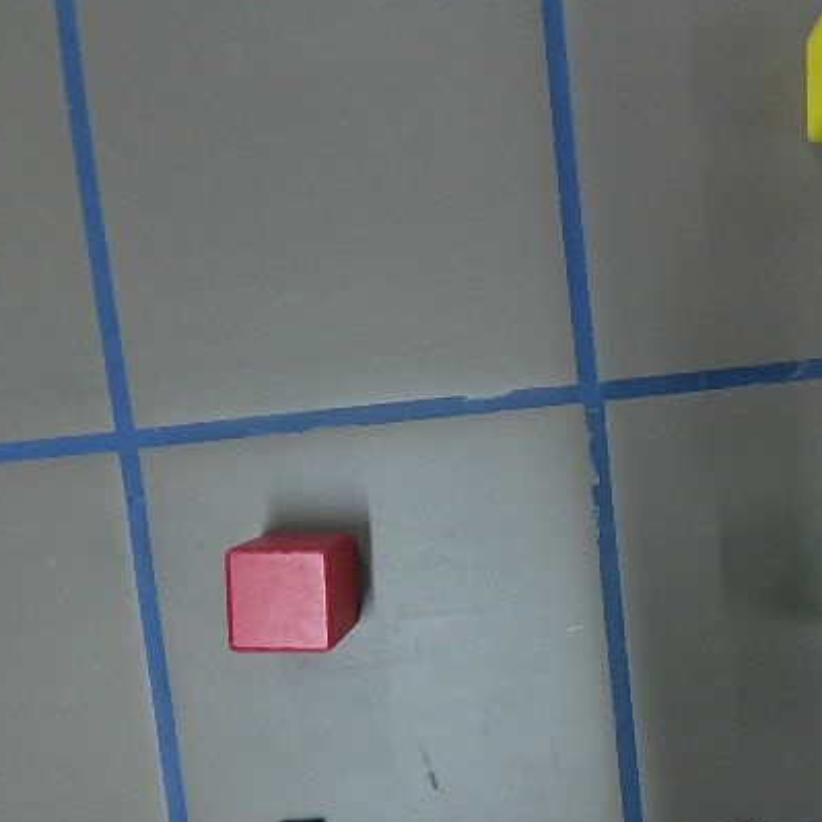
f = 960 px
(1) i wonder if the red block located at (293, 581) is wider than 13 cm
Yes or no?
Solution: No
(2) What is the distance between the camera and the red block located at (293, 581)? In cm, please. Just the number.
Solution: 44.1
